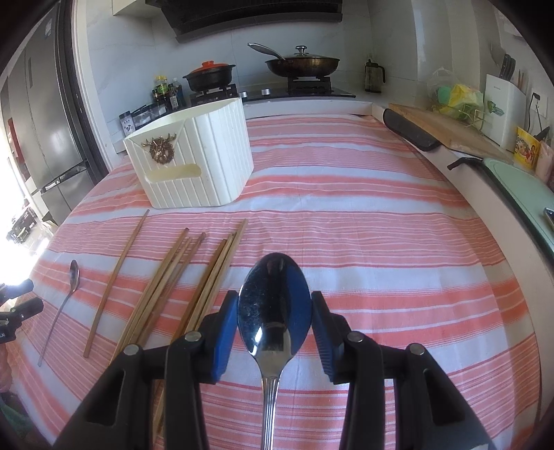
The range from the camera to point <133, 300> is 18 centimeters.
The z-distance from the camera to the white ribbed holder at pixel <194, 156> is 22 centimeters.
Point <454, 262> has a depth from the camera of 16 centimeters.
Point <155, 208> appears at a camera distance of 30 centimeters.
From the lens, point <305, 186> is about 28 centimeters away.
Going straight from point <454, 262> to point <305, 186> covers 21 centimeters.
